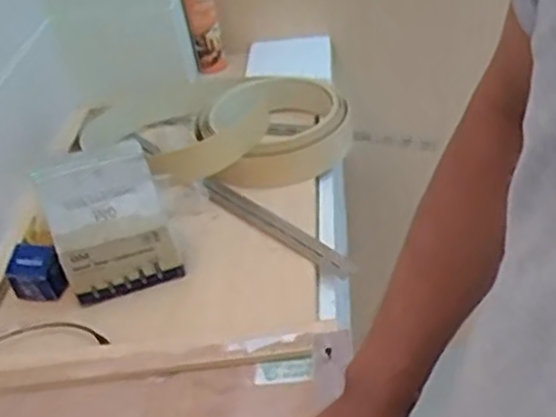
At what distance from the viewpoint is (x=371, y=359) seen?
52.8cm

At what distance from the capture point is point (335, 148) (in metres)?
1.05

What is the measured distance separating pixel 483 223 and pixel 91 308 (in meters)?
0.52

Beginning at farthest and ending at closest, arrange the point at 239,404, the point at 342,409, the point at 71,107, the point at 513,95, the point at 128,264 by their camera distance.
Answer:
the point at 71,107 > the point at 128,264 > the point at 239,404 > the point at 342,409 > the point at 513,95

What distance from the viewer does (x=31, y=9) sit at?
0.94 metres

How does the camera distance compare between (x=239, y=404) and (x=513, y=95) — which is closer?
(x=513, y=95)

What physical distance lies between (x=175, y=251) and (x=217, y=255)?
5.5cm

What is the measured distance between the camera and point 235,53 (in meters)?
1.28

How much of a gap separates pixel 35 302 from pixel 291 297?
0.30 m

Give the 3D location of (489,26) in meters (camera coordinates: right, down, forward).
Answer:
(0.359, -0.311, 1.219)

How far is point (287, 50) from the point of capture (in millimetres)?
1229

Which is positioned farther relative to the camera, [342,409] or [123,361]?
[123,361]

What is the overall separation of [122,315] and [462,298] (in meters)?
0.46

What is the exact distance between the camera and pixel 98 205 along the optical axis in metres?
0.84

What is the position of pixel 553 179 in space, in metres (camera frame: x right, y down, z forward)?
(0.103, -0.011, 0.265)

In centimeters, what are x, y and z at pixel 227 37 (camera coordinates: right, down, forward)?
(-8.2, -28.7, 126.1)

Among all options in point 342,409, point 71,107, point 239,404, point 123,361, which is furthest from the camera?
point 71,107

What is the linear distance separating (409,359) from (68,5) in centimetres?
71.4

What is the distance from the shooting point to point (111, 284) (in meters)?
0.88

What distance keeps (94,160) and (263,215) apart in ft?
0.78

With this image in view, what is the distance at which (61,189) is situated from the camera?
0.81m

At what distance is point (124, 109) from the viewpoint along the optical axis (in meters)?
1.26

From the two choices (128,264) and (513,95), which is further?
(128,264)
